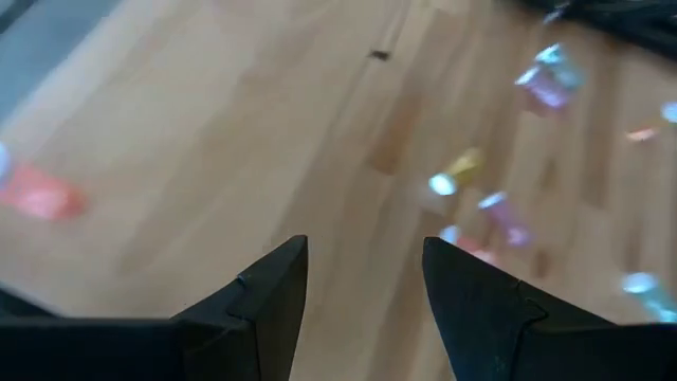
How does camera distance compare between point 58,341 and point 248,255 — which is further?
point 248,255

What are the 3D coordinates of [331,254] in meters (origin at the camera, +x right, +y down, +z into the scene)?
(-0.010, 0.065, 0.367)

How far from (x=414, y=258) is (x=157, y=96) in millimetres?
286

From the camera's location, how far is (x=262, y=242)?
8.57 inches

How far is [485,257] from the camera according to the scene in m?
0.382

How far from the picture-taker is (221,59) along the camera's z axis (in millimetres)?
257

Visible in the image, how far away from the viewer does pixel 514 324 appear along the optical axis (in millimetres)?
61

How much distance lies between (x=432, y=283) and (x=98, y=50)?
286mm

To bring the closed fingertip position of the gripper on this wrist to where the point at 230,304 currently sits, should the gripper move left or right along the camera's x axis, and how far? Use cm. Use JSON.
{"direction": "left", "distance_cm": 3.1}

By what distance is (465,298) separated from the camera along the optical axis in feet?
0.255

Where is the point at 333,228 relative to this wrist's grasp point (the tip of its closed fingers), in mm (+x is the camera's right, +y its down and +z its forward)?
(-18, 19, 267)

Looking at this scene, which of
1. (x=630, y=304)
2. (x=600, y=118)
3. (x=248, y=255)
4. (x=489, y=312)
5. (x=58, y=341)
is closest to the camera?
(x=58, y=341)

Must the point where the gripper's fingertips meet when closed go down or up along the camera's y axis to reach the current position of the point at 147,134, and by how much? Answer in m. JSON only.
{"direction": "up", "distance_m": 0.059}

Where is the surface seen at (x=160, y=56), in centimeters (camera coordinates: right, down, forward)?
(-13.4, -10.2, 25.3)

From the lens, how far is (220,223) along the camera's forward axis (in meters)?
0.219

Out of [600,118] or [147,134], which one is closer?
[147,134]

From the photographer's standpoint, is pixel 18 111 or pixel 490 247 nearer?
pixel 18 111

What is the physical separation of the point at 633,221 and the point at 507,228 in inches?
6.68

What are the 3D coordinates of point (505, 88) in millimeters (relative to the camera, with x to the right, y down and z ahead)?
(226, -144, 467)

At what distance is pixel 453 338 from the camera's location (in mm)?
85

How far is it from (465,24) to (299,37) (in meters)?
0.338

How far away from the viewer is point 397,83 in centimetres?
45.0

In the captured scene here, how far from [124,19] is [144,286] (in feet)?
0.668

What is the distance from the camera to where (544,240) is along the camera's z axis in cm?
39.9

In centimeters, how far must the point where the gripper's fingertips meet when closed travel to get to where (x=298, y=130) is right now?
15.6

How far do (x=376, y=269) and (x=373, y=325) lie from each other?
57 millimetres

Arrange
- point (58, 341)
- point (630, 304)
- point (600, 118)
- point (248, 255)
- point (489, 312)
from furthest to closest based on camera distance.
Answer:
point (600, 118), point (630, 304), point (248, 255), point (489, 312), point (58, 341)
